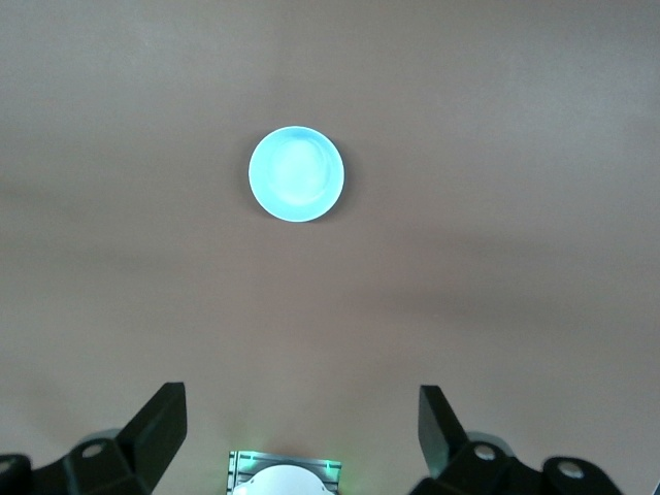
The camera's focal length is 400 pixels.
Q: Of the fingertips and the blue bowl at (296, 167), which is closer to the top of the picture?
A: the blue bowl at (296, 167)
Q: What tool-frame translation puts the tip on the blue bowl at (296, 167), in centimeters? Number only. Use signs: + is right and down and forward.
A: -3.4, -12.5, +39.2
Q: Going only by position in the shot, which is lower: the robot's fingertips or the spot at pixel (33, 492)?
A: the spot at pixel (33, 492)
